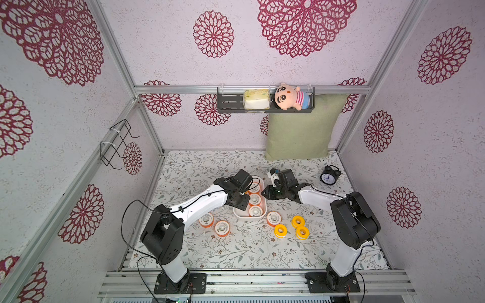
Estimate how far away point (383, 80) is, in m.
0.90
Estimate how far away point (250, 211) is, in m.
0.94
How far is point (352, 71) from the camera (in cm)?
92.1
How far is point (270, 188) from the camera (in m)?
0.87
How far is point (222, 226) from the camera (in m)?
0.90
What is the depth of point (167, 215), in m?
0.48
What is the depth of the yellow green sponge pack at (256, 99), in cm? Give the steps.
True size ≈ 13.3 cm
Opposite edges: (243, 99), (270, 99)
Size in pixels = 270 - 243 = 27 px
Focal length ≈ 190 px
Depth = focal length · true size / size in pixels = 190 · 13.3 / 27 = 93.6 cm
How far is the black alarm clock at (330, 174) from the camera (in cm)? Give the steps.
True size ≈ 11.2 cm
Opposite edges: (325, 183), (335, 166)
Size in pixels = √((335 - 325)² + (183 - 166)²) = 20 px
Depth = focal length · true size / size in pixels = 190 · 11.2 / 20 = 106.4 cm
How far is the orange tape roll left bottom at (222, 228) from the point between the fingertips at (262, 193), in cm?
26.5
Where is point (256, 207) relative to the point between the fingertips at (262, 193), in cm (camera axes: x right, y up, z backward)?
-3.1, -7.0, 1.8
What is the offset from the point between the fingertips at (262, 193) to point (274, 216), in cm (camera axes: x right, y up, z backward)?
5.6, -10.9, 3.6
